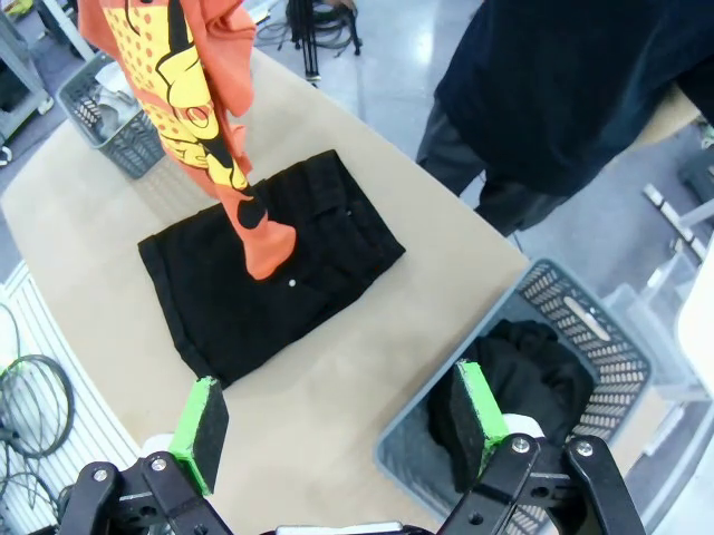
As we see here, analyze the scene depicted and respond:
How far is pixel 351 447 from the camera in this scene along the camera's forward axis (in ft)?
1.64

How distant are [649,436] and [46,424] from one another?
1.12 m

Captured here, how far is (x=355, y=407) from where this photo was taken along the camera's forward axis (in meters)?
0.51

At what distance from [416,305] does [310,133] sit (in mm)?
318

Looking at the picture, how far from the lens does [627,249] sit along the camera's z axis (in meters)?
1.49

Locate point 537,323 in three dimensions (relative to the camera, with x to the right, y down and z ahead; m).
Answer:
(0.237, 0.061, 0.492)

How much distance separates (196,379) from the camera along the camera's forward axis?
1.721 ft

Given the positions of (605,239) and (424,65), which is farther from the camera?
(424,65)

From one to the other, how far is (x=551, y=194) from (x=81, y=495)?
30.50 inches

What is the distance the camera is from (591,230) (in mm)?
1516

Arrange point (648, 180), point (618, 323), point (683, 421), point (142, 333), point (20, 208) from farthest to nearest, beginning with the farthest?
point (648, 180), point (683, 421), point (20, 208), point (142, 333), point (618, 323)

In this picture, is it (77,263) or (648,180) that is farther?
(648,180)

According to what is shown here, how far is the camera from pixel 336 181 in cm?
54.6

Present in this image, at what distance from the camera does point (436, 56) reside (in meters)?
1.74

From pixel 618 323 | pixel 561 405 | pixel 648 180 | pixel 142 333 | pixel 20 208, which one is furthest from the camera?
pixel 648 180

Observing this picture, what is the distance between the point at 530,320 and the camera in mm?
537

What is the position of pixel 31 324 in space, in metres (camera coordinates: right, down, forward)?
(-0.716, 0.106, 0.691)

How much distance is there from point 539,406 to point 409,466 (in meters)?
0.19

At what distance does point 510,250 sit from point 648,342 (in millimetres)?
1239

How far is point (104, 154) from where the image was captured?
503 mm

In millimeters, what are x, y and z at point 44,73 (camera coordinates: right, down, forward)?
(-2033, -1334, 1832)

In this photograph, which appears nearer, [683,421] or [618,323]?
[618,323]

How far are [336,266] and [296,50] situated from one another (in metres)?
1.66
